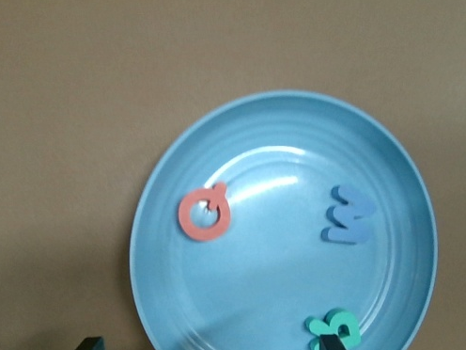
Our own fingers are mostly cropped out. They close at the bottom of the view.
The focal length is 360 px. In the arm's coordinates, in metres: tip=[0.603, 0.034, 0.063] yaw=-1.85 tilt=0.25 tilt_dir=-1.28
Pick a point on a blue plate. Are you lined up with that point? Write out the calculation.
Blue plate: pixel (273, 272)
Spot straight below the gripper: (197, 306)
Error right in the image ≈ 0.050 m
Error up in the image ≈ 0.018 m
Image right, in the arm's axes = (cos(yaw), sin(yaw)) = (cos(-1.85), sin(-1.85)) = (-0.276, -0.961)
Image up, in the arm's axes = (-sin(yaw), cos(yaw)) = (0.961, -0.276)
Move = error right × image right + error up × image up = 0.050 × (-0.276, -0.961) + 0.018 × (0.961, -0.276) = (0.003, -0.053) m
Target = tip + move = (0.603, 0.034) + (0.003, -0.053) = (0.606, -0.019) m
Distance to move = √(0.003² + (-0.053)²) = 0.053 m
Lined up (within 0.02 m)? 0.053 ≥ 0.02, so no
